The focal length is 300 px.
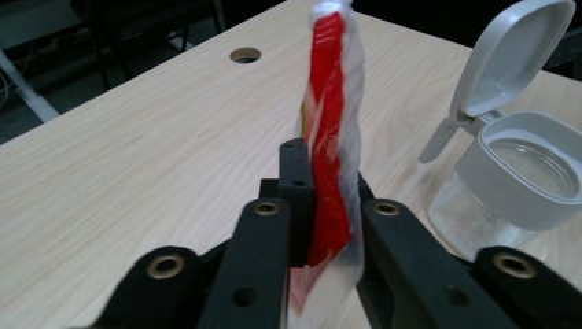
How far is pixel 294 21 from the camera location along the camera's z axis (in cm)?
54.5

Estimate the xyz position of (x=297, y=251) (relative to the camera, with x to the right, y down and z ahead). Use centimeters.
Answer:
(0.2, 2.6, 9.0)

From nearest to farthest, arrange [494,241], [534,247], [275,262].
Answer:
[275,262]
[494,241]
[534,247]

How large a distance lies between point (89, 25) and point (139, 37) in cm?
20.6

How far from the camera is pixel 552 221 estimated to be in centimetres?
18.7

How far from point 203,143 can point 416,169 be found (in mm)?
238

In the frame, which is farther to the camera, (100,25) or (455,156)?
(100,25)

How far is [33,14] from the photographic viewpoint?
1.209 m

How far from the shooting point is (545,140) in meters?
0.223

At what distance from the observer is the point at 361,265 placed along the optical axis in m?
0.075

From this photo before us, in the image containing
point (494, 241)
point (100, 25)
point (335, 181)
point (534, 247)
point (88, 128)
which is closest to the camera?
point (335, 181)

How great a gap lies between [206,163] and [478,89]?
0.844 feet

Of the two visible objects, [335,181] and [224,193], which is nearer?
[335,181]

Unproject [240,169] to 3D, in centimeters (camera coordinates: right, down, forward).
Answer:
(-5.3, 0.5, 31.9)

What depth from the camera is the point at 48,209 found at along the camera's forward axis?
287mm

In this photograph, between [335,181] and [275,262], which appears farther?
[335,181]

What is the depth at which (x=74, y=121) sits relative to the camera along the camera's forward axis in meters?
0.368

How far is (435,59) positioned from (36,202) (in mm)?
545

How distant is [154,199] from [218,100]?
0.161 m

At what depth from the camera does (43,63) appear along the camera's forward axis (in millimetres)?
1524

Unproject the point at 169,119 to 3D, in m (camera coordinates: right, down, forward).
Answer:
(-0.151, -0.056, 0.370)

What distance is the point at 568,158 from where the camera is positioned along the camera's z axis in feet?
0.700

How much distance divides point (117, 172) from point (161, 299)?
31.0cm
